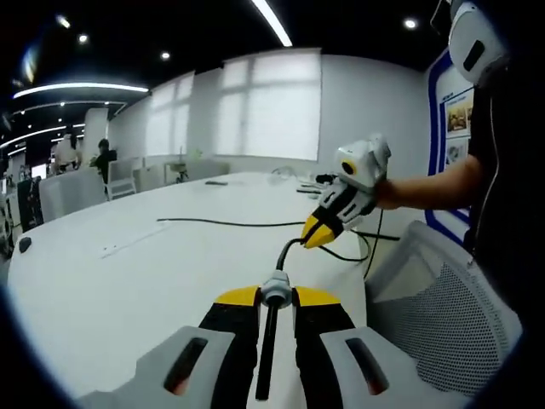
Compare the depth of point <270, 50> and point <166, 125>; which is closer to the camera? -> Point <270, 50>.
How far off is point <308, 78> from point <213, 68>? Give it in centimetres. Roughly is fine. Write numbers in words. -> One hundred eighty-seven centimetres.
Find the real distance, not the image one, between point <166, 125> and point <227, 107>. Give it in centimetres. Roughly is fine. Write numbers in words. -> One hundred seventy-six centimetres.
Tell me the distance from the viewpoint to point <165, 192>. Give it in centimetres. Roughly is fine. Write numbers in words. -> Ninety-three centimetres.
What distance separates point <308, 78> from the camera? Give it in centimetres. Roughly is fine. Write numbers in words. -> Two hundred eighteen centimetres.
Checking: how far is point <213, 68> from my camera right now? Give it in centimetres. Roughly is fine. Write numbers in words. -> Two hundred fifty-five centimetres.
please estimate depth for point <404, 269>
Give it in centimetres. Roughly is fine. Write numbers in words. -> Twenty-five centimetres.
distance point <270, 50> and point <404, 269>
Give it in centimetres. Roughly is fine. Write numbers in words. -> Three hundred thirty-five centimetres.
